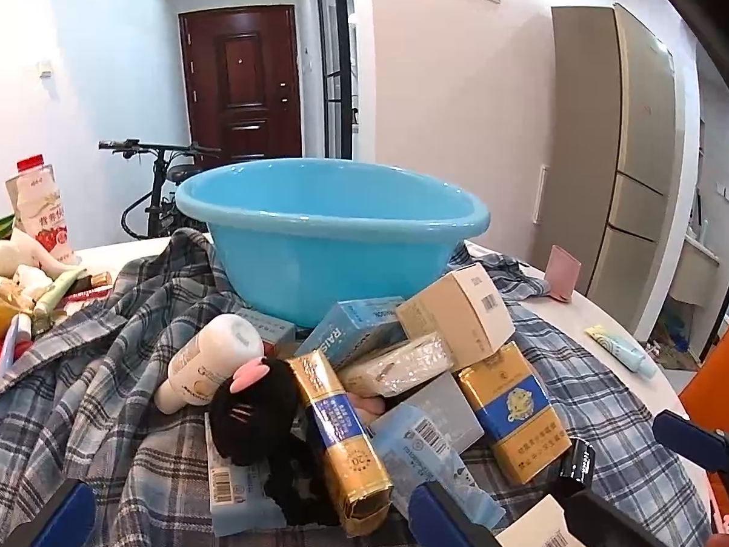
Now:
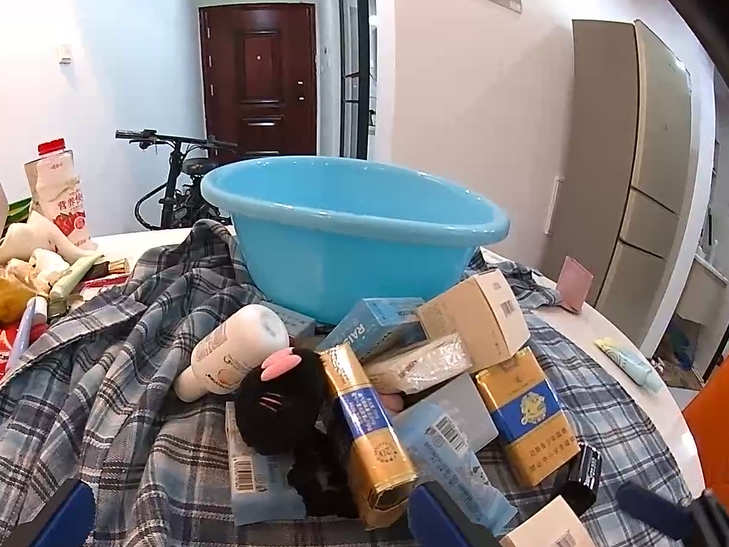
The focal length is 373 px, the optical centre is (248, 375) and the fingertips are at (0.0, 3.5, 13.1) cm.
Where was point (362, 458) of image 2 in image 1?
[335, 467]
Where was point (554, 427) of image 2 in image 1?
[542, 422]
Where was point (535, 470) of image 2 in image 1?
[525, 468]
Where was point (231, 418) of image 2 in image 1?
[208, 429]
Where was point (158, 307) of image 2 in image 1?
[138, 319]
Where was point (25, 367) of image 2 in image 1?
[8, 386]
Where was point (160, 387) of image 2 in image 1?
[139, 400]
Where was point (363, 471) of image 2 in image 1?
[336, 480]
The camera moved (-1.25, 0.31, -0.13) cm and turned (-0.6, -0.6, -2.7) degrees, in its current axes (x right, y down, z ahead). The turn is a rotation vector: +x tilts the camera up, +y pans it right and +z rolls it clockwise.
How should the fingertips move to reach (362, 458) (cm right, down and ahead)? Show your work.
Same point in image 1: (335, 467)
Lens distortion: too large to triangulate
Estimated depth ≈ 14.8 cm
Right of the camera ≈ 4.8 cm
Down from the camera ≈ 3.5 cm
Offset = (right, down, depth) − fingertips = (4.8, 3.5, 14.8) − (0.0, 3.5, 13.1) = (4.8, 0.0, 1.7) cm
Would closing now pinch that exact spot? no
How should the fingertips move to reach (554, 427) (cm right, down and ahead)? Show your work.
Same point in image 1: (542, 422)
Lens distortion: too large to triangulate
Estimated depth ≈ 18.2 cm
Right of the camera ≈ 20.2 cm
Down from the camera ≈ 3.4 cm
Offset = (right, down, depth) − fingertips = (20.2, 3.4, 18.2) − (0.0, 3.5, 13.1) = (20.2, -0.1, 5.1) cm
Would closing now pinch that exact spot? no
